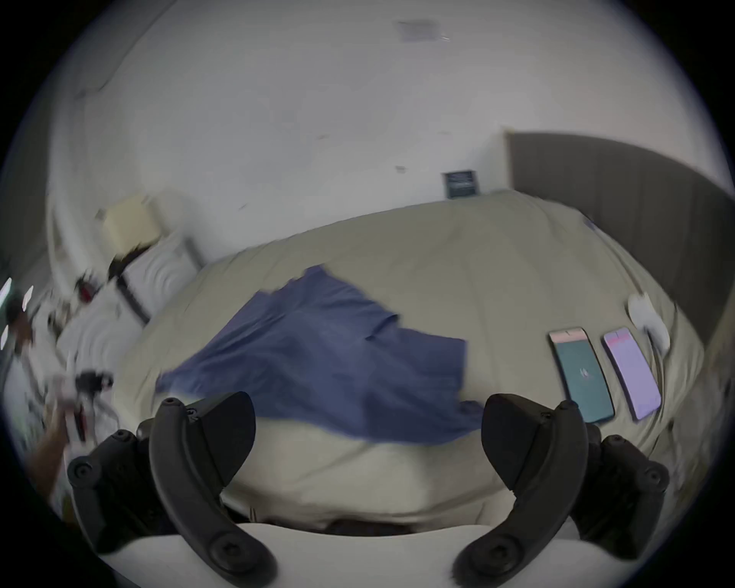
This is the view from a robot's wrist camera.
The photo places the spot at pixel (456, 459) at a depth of 191 millimeters.
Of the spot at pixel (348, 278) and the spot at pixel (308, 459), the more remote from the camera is the spot at pixel (348, 278).
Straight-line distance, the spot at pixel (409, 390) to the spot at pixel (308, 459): 168 millimeters.
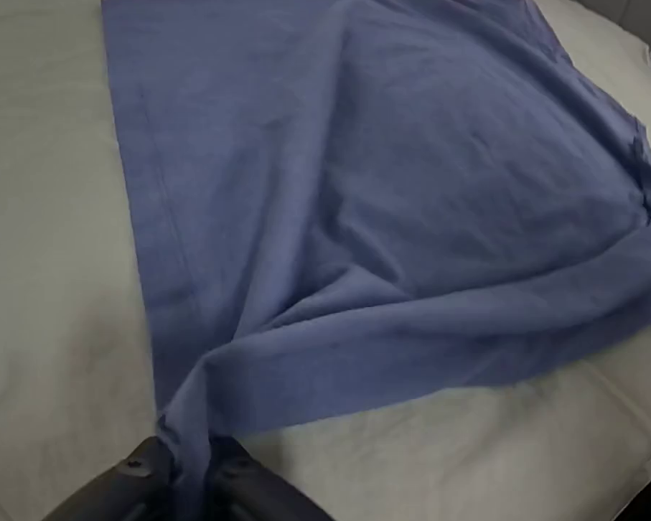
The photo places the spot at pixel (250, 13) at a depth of 334 millimeters.
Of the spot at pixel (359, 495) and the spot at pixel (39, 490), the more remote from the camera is the spot at pixel (359, 495).
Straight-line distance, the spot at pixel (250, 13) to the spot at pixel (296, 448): 360 millimeters.
